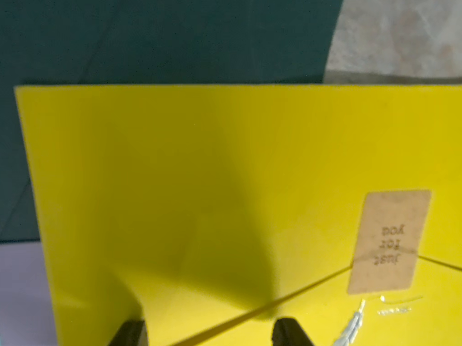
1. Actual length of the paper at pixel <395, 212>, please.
1.4 in.
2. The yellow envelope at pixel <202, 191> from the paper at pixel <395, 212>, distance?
2.6 in.
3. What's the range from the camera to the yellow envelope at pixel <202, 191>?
3.4 in.
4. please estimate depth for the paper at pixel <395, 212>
4.0 in.
